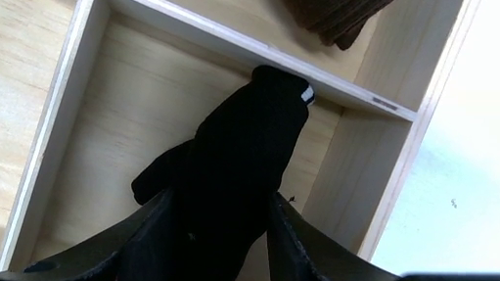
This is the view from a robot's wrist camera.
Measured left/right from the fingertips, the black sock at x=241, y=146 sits 0.007 meters right.
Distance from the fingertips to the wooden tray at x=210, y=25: 0.066 meters.
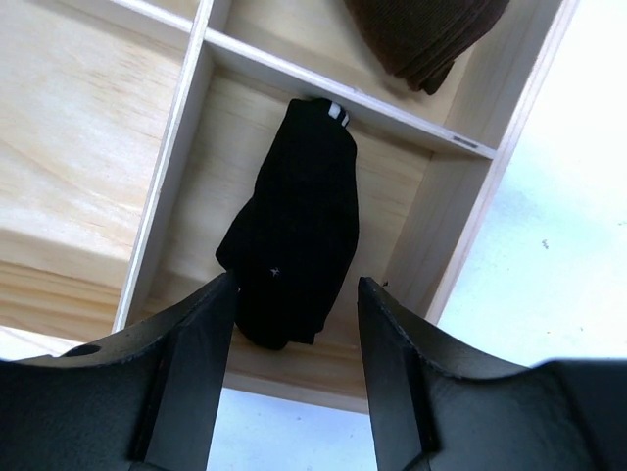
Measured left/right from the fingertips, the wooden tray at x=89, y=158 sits 0.085 meters left.
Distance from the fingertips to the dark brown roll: 0.098 meters.
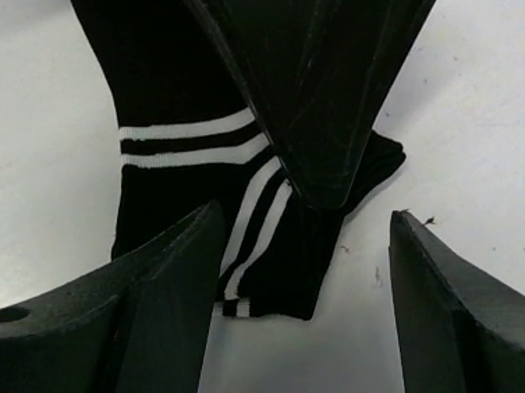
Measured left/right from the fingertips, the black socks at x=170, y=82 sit 0.048 meters left.
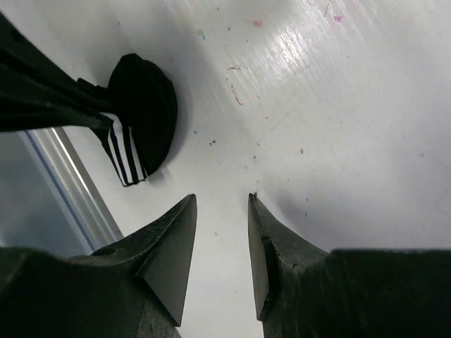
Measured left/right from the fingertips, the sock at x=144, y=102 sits 0.059 meters left.
